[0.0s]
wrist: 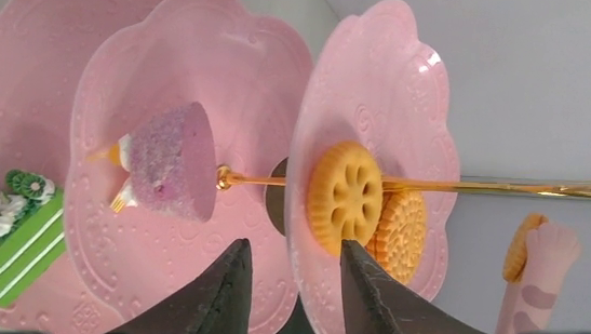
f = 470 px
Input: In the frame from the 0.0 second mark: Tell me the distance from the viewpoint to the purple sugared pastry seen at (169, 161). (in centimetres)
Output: 19.8
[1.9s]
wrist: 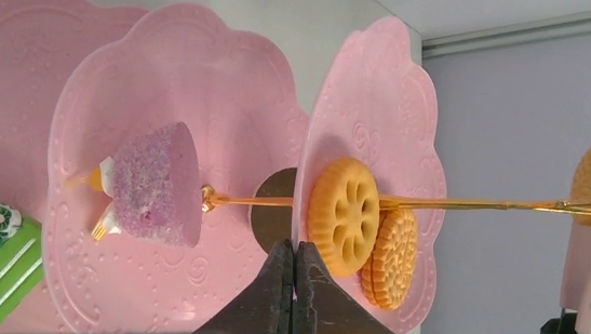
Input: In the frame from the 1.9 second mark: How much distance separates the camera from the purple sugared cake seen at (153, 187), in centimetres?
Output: 20.1
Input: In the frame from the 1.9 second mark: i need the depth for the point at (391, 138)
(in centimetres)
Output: 19.4
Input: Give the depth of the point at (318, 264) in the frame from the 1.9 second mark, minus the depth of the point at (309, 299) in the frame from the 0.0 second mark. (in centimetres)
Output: -4.4
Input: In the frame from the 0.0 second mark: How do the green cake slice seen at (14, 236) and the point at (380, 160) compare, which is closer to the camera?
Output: point at (380, 160)
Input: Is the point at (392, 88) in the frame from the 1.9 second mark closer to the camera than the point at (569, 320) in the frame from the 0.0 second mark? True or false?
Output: true
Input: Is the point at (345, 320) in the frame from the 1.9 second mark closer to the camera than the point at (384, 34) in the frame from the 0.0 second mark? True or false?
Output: true
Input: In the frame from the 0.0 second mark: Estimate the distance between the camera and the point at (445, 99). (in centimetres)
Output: 25.5
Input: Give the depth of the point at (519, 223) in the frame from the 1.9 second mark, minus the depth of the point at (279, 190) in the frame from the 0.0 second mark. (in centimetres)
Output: 52.1
